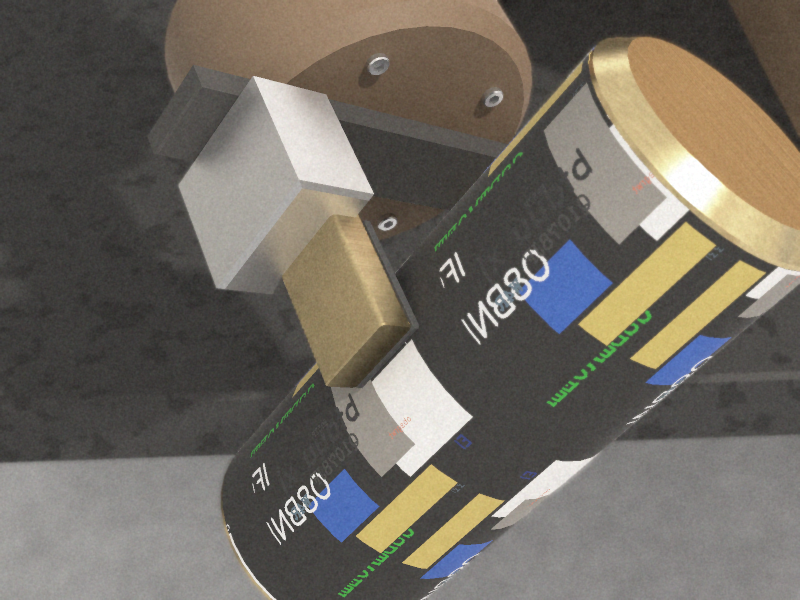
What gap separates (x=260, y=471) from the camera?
251 millimetres

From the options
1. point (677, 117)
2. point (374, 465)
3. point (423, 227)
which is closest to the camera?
point (677, 117)

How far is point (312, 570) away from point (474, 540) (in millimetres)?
34

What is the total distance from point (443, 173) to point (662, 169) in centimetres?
9.8

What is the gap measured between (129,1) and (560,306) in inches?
20.83

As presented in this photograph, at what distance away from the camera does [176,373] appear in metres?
0.41

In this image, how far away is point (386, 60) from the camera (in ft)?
0.81

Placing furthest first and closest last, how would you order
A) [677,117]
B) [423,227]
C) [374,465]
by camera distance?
1. [423,227]
2. [374,465]
3. [677,117]

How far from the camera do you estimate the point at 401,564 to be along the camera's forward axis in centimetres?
23.9

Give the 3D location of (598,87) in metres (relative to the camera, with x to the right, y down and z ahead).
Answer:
(0.032, -0.034, 0.193)

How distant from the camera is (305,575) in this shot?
0.806ft

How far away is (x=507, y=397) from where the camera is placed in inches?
8.27

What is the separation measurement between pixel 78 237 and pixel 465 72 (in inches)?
10.34

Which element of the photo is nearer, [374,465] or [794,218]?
[794,218]

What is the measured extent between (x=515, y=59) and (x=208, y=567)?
1.20 meters

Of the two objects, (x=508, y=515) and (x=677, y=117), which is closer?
(x=677, y=117)

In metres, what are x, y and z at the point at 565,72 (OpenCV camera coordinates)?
(0.079, -0.108, 0.573)

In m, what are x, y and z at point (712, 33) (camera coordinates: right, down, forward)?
(0.155, -0.132, 0.599)

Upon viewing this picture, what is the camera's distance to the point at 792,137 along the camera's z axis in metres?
0.51

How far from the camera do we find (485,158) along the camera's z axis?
0.915 feet

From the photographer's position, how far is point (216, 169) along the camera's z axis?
0.23 metres

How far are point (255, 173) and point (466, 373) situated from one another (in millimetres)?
55

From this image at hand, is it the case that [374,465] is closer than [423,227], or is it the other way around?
[374,465]
